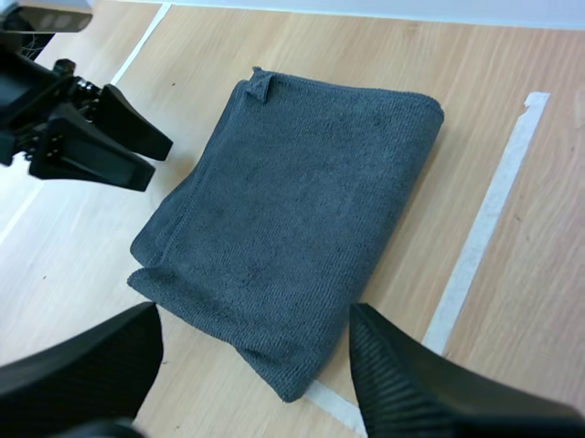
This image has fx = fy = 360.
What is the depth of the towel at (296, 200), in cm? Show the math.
True size ≈ 20.6 cm
Opposite edges: (209, 333), (370, 89)
Size in pixels = √((370 - 209)² + (333 - 89)²) = 292 px
Depth = focal length · true size / size in pixels = 360 · 20.6 / 292 = 25.4 cm
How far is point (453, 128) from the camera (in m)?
0.252
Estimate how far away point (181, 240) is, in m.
0.288
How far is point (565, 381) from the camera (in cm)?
17.8
